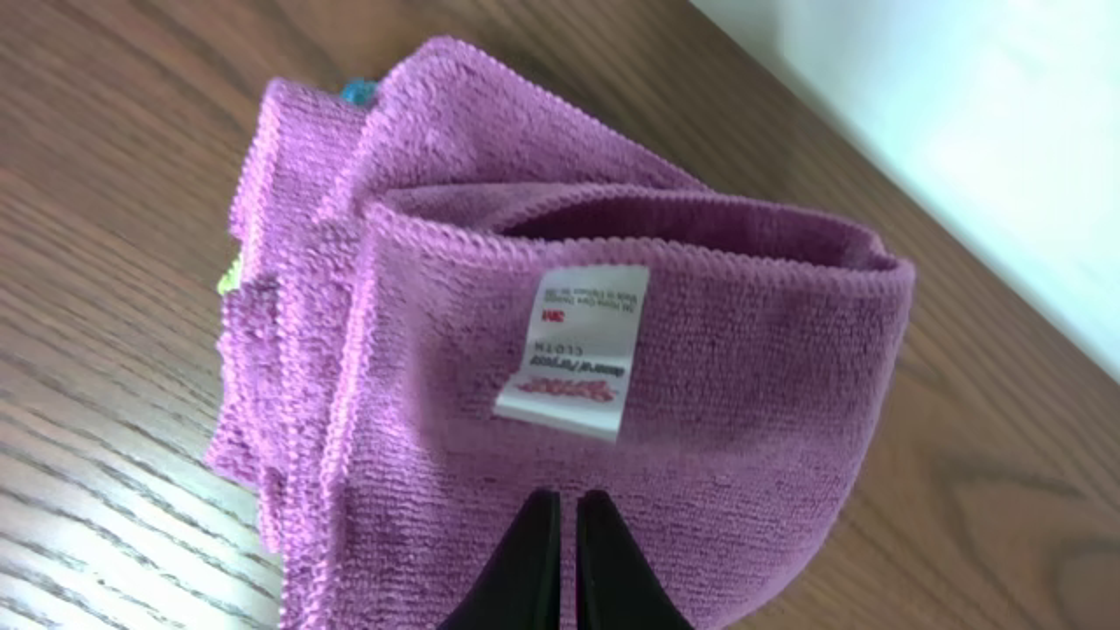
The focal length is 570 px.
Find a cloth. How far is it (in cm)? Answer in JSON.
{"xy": [391, 242], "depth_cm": 9.7}
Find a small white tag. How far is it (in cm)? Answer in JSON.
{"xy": [569, 384], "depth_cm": 10.3}
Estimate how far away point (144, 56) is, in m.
0.195
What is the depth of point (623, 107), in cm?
24.0
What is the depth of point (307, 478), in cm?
12.0
